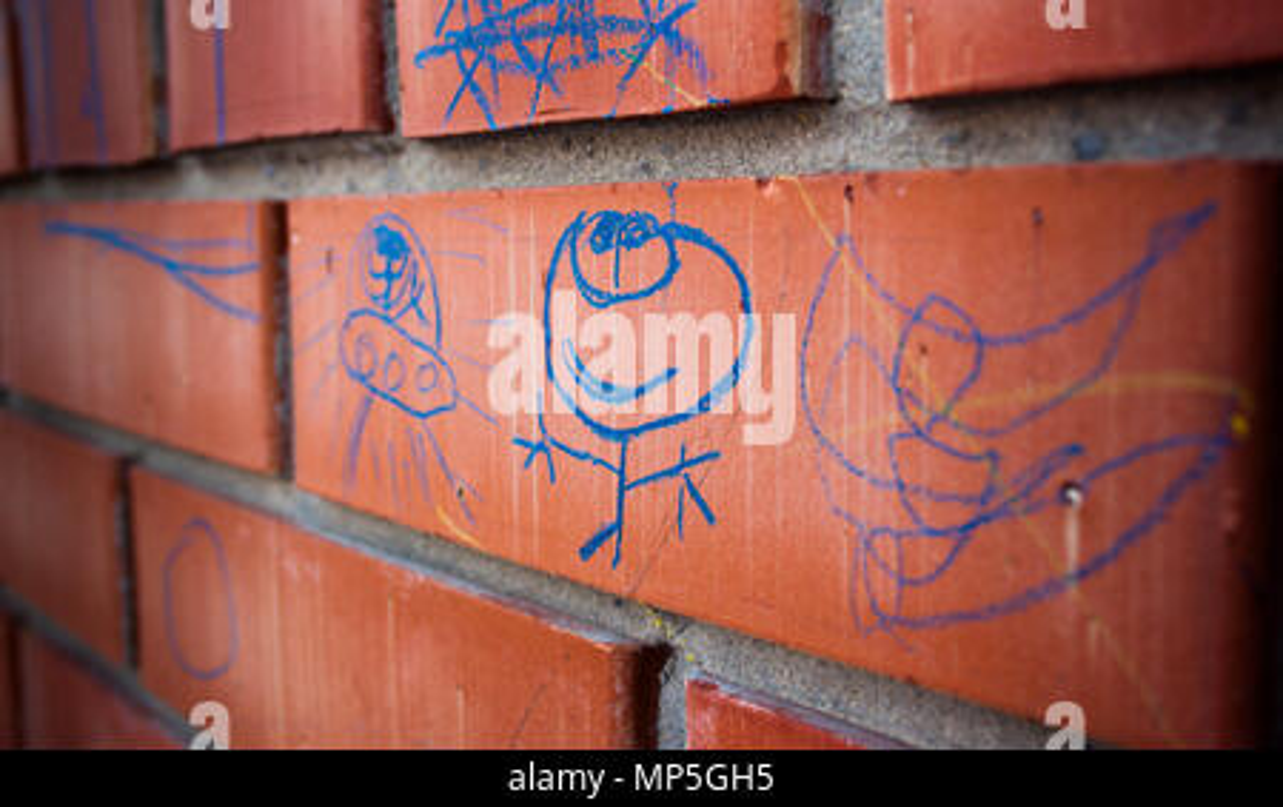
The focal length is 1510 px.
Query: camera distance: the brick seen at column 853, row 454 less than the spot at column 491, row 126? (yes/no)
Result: yes
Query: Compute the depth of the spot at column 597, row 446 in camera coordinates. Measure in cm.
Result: 28.5 cm
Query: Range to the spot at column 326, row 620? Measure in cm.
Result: 36.1 cm
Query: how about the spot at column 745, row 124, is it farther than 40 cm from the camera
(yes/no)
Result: no
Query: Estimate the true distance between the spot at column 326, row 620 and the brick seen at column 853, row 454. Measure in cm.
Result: 16.5 cm
